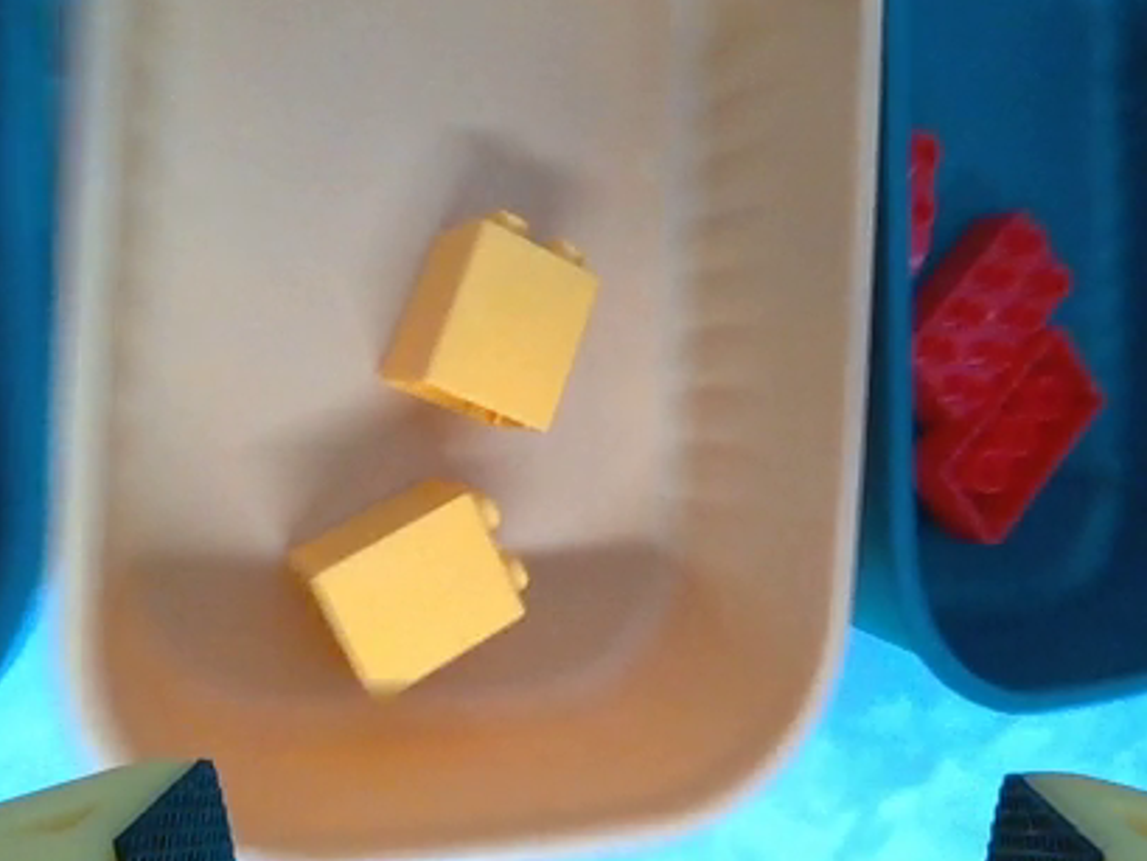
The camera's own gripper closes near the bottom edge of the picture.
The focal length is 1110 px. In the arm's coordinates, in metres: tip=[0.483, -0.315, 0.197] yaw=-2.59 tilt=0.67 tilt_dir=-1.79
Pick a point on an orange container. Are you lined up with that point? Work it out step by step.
Orange container: at (775, 102)
Going straight down, the gripper lands at: (229, 572)
Offset right in the image ≈ 0.124 m
Offset up in the image ≈ 0.116 m
Image right, in the arm's axes = (cos(yaw), sin(yaw)) = (cos(-2.59), sin(-2.59)) = (-0.852, -0.524)
Image up, in the arm's axes = (-sin(yaw), cos(yaw)) = (0.524, -0.852)
Move = offset right × image right + offset up × image up = 0.124 × (-0.852, -0.524) + 0.116 × (0.524, -0.852) = (-0.045, -0.164) m
New position = tip + move = (0.483, -0.315) + (-0.045, -0.164) = (0.438, -0.479) m
Distance to move = √((-0.045)² + (-0.164)²) = 0.170 m
Lined up (within 0.02 m)? 0.170 ≥ 0.02, so no
